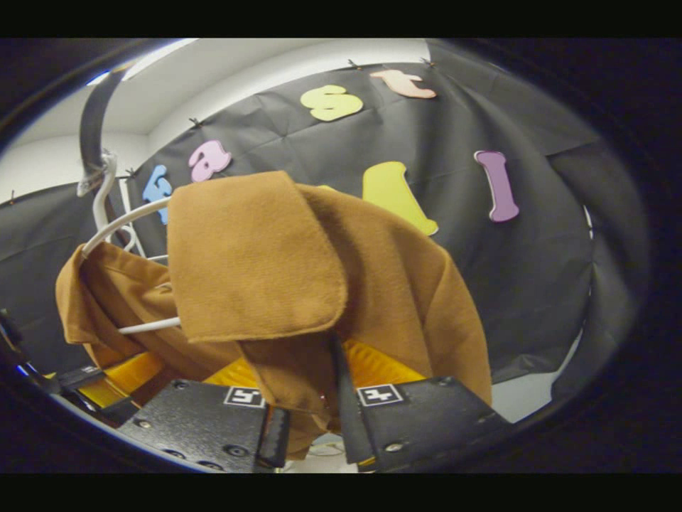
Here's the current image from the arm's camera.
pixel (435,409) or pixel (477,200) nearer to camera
pixel (435,409)
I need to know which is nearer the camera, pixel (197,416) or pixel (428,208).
pixel (197,416)
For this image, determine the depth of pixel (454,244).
27.6 inches
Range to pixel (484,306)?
28.3 inches
